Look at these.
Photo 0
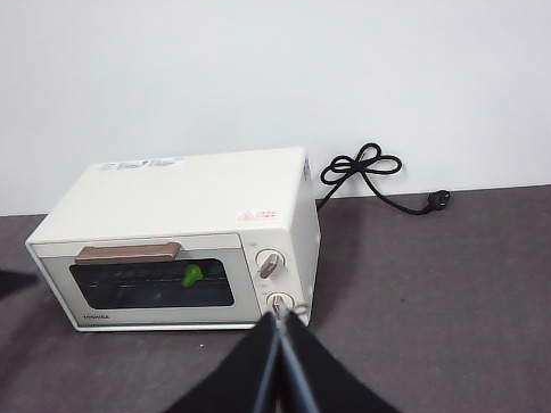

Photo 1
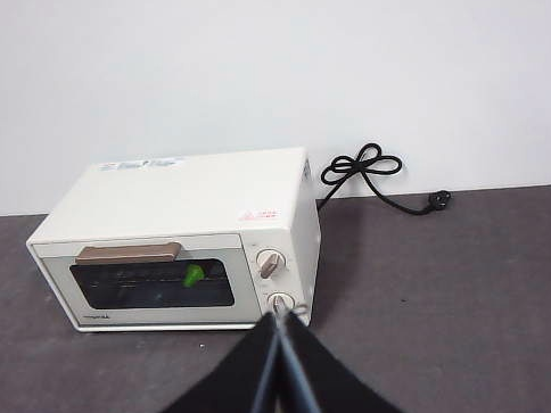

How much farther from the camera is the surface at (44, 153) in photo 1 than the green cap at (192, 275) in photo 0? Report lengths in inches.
15 inches.
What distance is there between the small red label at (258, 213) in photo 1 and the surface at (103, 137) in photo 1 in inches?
~20 inches.
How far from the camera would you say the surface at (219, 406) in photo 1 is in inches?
~3 inches.
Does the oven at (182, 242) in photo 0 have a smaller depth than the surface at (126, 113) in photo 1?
Yes.
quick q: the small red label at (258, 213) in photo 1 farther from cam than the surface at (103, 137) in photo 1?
No.
